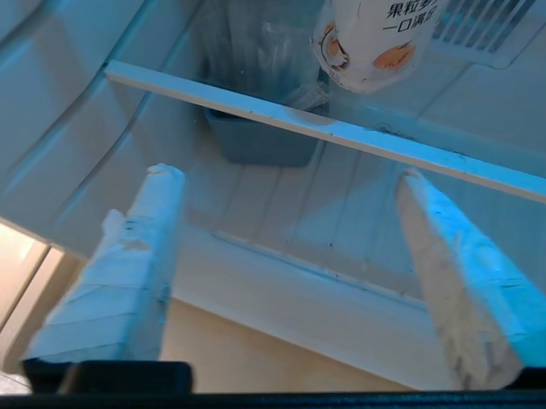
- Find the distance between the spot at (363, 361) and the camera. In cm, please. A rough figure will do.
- Depth: 26 centimeters.
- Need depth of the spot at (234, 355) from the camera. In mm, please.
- About 308 millimeters from the camera.
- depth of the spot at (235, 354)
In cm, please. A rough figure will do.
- 31 centimeters from the camera.
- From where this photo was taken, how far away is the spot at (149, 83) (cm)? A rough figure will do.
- About 17 centimeters from the camera.
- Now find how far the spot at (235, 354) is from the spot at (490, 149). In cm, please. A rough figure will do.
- My estimate is 27 centimeters.
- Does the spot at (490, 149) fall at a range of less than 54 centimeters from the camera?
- Yes
